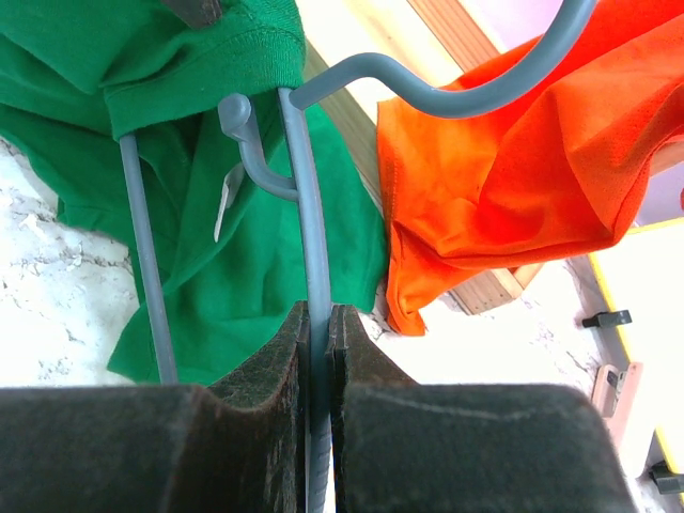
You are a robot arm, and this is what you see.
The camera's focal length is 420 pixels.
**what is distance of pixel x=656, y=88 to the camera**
17.4 cm.

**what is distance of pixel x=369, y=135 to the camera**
33.1 cm.

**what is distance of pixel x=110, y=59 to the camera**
15.1 cm.

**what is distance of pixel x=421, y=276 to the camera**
29.7 cm.

